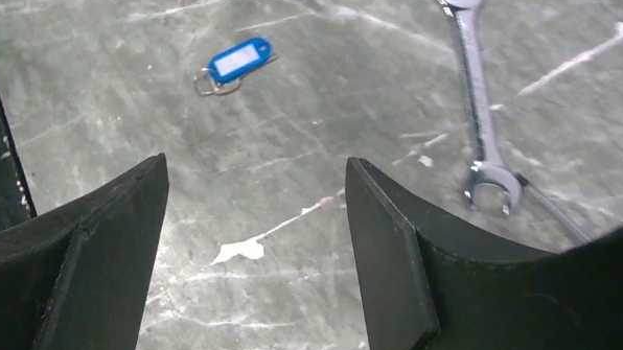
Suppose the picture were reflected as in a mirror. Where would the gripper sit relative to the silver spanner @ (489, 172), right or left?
Right.
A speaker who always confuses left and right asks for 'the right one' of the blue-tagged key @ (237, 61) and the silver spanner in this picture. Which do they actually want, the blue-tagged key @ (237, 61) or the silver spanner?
The blue-tagged key.
